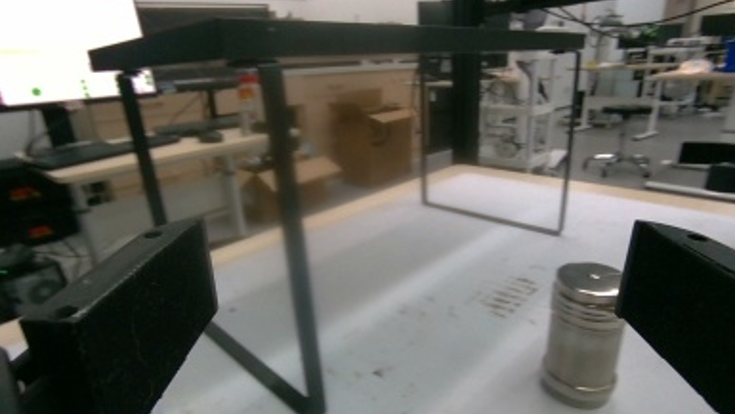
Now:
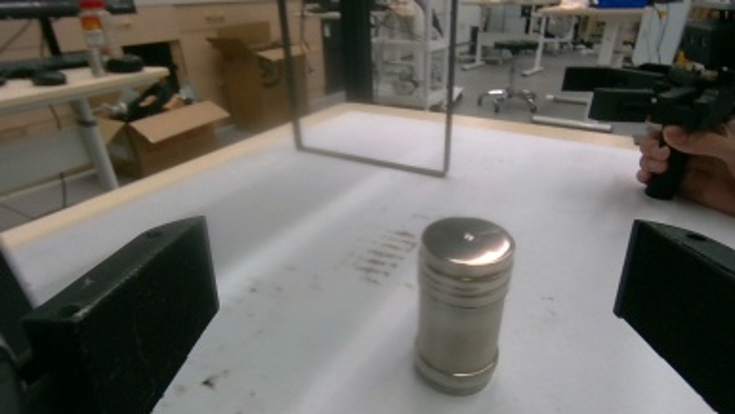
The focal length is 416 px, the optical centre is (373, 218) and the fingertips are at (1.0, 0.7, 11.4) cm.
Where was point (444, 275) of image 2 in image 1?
[574, 302]
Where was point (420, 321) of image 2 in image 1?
[550, 341]
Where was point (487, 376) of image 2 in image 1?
[606, 396]
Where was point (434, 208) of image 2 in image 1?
[551, 261]
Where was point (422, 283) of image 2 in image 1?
[555, 308]
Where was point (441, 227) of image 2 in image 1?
[571, 268]
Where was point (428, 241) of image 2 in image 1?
[561, 276]
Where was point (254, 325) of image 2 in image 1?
[407, 337]
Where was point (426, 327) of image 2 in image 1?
[555, 345]
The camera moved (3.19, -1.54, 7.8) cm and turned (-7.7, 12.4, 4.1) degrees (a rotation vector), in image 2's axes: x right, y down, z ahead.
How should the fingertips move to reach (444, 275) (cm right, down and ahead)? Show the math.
Match in image 1: (574, 302)
Lens distortion: small
Corrected for the turn = (574, 302) rotated by (7.7, -12.4, -4.1) degrees = (473, 231)
Shift in y = 231 - 275 = -44 px
Pixels from centre = 231 - 218 = 13 px
Depth = (focal length × move down - pixels from centre × move ahead) / shift = (416 × (-1.54) - 13 × 7.8) / (-44) = (-640.64 - 101.4) / (-44) = -742.04 / (-44) = 16.9 cm
Right of the camera = (x - centre x) × depth / focal length = (444 - 373) × 16.9 / 416 = 2.9 cm
Down from the camera = (y - centre y) × depth / focal length = (275 - 218) × 16.9 / 416 = 2.3 cm
Offset = (right, down, depth) - fingertips = (2.9, 2.3, 16.9) - (1.0, 0.7, 11.4) = (1.9, 1.6, 5.5) cm
Between the fingers? no
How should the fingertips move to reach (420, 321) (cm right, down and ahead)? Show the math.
Match in image 1: (550, 341)
Lens distortion: small
Corrected for the turn = (550, 341) rotated by (7.7, -12.4, -4.1) degrees = (453, 268)
Shift in y = 268 - 321 = -53 px
Pixels from centre = 268 - 218 = 50 px
Depth = (focal length × move down - pixels from centre × move ahead) / shift = (416 × (-1.54) - 50 × 7.8) / (-53) = (-640.64 - 390) / (-53) = -1030.64 / (-53) = 19.4 cm
Right of the camera = (x - centre x) × depth / focal length = (420 - 373) × 19.4 / 416 = 2.2 cm
Down from the camera = (y - centre y) × depth / focal length = (321 - 218) × 19.4 / 416 = 4.8 cm
Offset = (right, down, depth) - fingertips = (2.2, 4.8, 19.4) - (1.0, 0.7, 11.4) = (1.2, 4.1, 8.0) cm
Between the fingers? no
